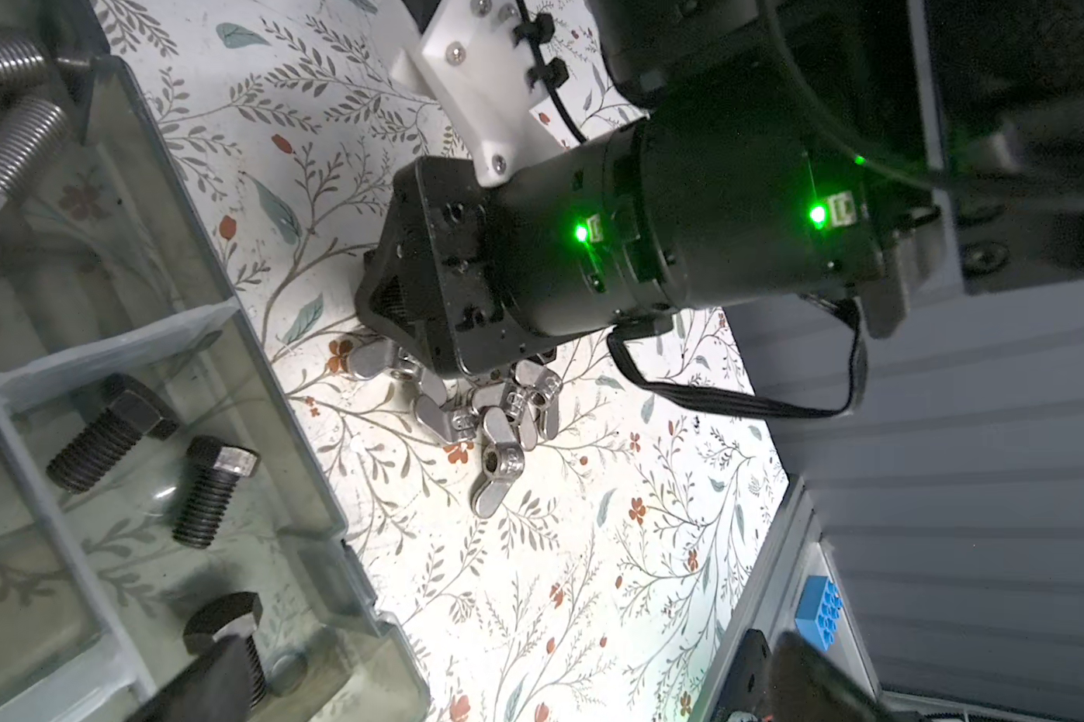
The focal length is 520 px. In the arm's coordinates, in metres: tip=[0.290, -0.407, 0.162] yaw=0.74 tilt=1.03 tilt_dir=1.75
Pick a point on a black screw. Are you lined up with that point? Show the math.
Black screw: pixel (230, 615)
Where the gripper would land, going straight down: (243, 618)
Offset right in the picture ≈ -0.011 m
Offset up in the picture ≈ 0.002 m
Picture right, in the arm's axes = (cos(yaw), sin(yaw)) = (cos(0.74), sin(0.74)) = (0.738, 0.674)
Picture up, in the arm's axes = (-sin(yaw), cos(yaw)) = (-0.674, 0.738)
Move = offset right * picture right + offset up * picture up = -0.011 * (0.738, 0.674) + 0.002 * (-0.674, 0.738) = (-0.009, -0.006) m
New position = tip + move = (0.290, -0.407) + (-0.009, -0.006) = (0.281, -0.413) m
Distance to move = sqrt((-0.009)^2 + (-0.006)^2) = 0.011 m
Lined up (within 0.02 m)? 0.011 < 0.02, so yes
